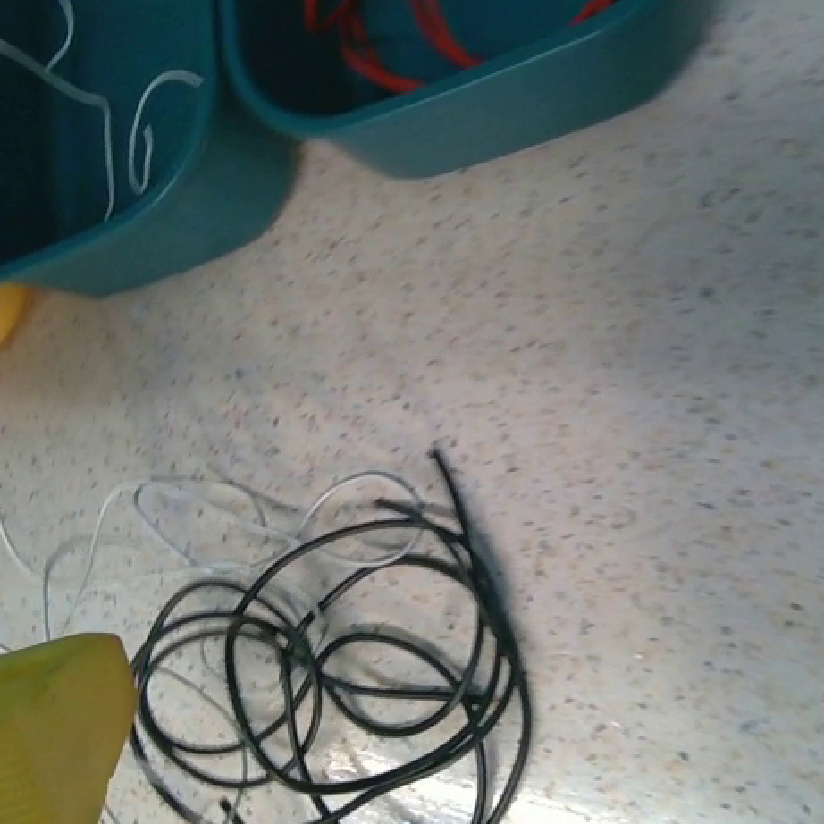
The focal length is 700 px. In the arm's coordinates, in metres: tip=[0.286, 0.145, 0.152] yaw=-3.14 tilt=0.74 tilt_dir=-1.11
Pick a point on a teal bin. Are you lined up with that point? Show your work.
Teal bin: at (483, 108)
Going straight down, the gripper lands at: (644, 594)
Offset right in the image ≈ -0.032 m
Offset up in the image ≈ 0.146 m
Image right, in the arm's axes = (cos(yaw), sin(yaw)) = (cos(-3.14), sin(-3.14)) = (-1.000, -0.002)
Image up, in the arm's axes = (-sin(yaw), cos(yaw)) = (0.002, -1.000)
Move = offset right · image right + offset up · image up = -0.032 · (-1.000, -0.002) + 0.146 · (0.002, -1.000) = (0.032, -0.146) m
Target = tip + move = (0.286, 0.145) + (0.032, -0.146) = (0.318, -0.001) m
Length of the move = √(0.032² + (-0.146)²) = 0.149 m
Lined up (within 0.02 m)? 0.149 ≥ 0.02, so no
